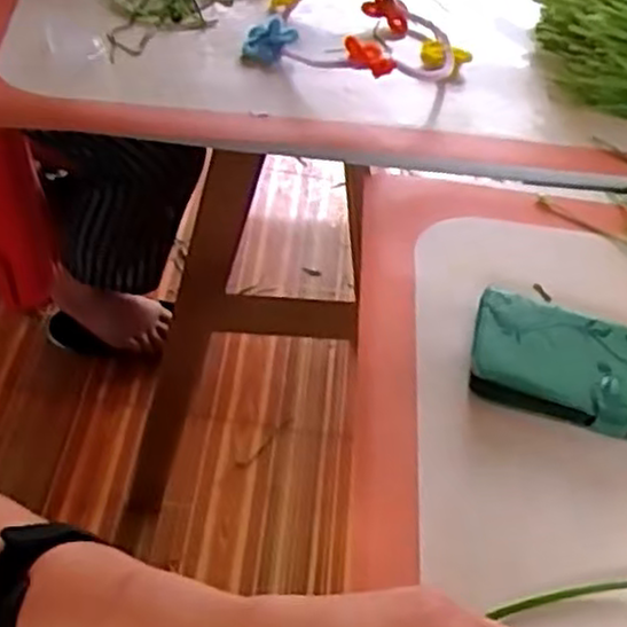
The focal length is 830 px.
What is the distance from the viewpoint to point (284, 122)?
61.4 cm

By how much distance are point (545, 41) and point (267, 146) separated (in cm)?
30.0

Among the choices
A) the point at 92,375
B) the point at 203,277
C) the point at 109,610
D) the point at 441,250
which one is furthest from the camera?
the point at 92,375

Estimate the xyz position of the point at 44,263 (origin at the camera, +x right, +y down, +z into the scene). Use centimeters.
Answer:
(-43.5, -8.3, 135.1)

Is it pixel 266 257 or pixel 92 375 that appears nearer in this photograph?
pixel 92 375

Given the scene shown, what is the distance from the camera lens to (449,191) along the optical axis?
59.3cm

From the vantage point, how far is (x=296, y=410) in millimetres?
1296

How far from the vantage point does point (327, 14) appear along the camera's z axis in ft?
2.330

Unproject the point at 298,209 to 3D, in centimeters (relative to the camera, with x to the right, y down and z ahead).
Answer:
(-2.9, -20.4, 161.2)

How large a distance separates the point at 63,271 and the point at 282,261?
0.384m

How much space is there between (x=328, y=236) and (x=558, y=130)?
87.8cm

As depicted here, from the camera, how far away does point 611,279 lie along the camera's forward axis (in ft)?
1.858

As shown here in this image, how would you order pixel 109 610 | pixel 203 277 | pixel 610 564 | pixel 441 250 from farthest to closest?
pixel 203 277 → pixel 441 250 → pixel 610 564 → pixel 109 610

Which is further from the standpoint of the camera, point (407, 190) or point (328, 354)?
point (328, 354)

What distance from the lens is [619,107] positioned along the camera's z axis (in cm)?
68.7

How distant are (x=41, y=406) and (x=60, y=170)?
0.437 meters

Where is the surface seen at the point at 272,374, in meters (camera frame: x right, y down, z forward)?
(-0.065, 0.095, 1.330)

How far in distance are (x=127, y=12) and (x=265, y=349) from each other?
74.9 centimetres

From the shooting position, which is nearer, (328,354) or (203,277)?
(203,277)

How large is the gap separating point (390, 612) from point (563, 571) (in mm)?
195

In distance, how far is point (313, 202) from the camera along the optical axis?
159.9cm

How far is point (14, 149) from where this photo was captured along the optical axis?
132.0 cm

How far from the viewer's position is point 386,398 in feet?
1.580
